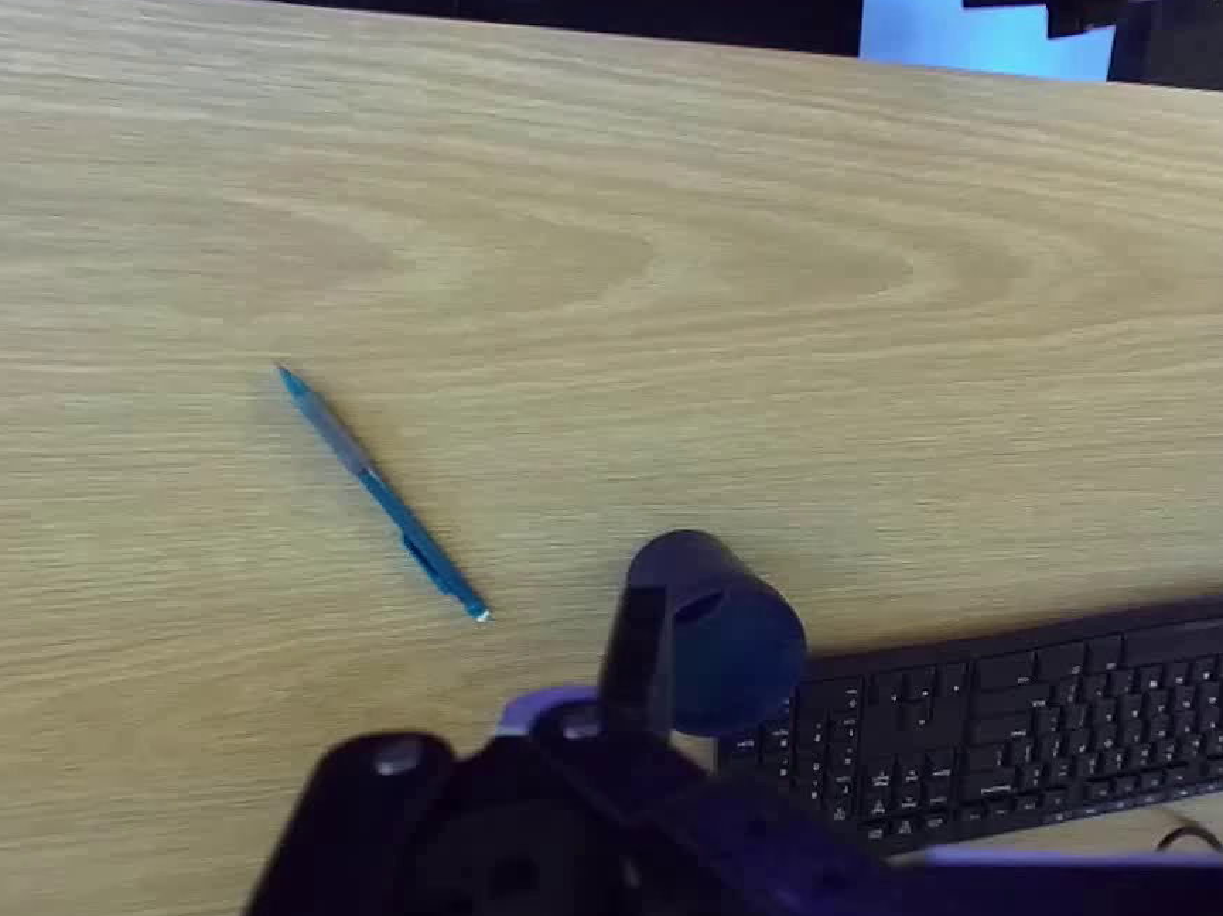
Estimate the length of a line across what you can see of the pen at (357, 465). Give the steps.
Physical size ≈ 14.5 cm
Endpoints: (277, 365), (483, 623)
Apparent size = sqrt((483 - 277)^2 + (623 - 365)^2) = 330 px
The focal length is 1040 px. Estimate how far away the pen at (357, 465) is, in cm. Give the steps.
Depth = focal length * physical size / apparent size = 1040 * 14.5 / 330 = 45.7 cm
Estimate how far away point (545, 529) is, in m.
0.484
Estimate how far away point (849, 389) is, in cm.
50.0
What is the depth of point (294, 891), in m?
0.088
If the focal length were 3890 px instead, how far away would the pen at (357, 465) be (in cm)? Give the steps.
Depth = focal length * physical size / apparent size = 3890 * 14.5 / 330 = 170.9 cm
